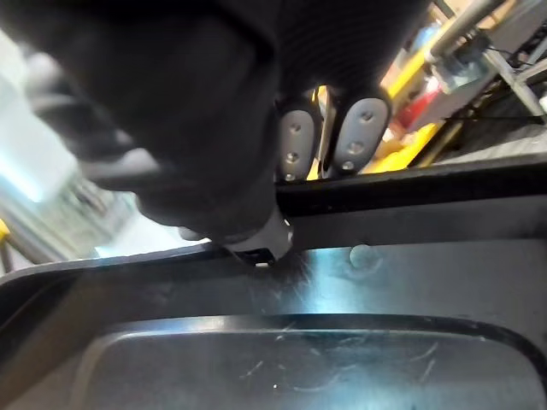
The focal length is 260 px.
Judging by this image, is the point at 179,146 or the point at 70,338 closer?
the point at 179,146

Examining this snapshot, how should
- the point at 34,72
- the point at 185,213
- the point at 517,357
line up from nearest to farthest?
the point at 34,72 → the point at 185,213 → the point at 517,357

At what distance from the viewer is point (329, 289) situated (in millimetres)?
127

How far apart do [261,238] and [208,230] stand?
23mm

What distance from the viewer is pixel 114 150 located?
0.192ft

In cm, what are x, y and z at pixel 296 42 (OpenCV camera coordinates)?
(0.7, -4.1, 6.1)

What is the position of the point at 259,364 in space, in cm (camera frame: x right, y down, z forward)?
(-0.4, 7.3, 12.6)

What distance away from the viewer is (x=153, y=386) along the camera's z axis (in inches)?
5.24

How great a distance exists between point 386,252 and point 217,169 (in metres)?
0.10

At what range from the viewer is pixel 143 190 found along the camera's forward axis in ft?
0.22

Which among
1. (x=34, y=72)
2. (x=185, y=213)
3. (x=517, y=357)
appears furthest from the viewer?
(x=517, y=357)

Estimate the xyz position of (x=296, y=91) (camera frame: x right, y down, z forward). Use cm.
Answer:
(0.9, -3.8, 7.9)

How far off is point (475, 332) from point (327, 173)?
0.10 meters

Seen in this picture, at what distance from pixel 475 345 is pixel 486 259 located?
0.04 meters

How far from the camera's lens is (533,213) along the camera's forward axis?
0.12 metres

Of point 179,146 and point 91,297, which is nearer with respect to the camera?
point 179,146

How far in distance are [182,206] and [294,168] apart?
53 millimetres

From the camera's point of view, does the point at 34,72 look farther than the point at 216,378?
No

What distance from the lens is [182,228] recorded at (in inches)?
3.55

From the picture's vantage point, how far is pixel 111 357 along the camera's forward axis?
14.2 centimetres

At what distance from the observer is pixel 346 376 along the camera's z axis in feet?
0.39

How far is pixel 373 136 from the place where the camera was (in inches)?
3.78

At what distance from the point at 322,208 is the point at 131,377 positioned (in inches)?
5.27
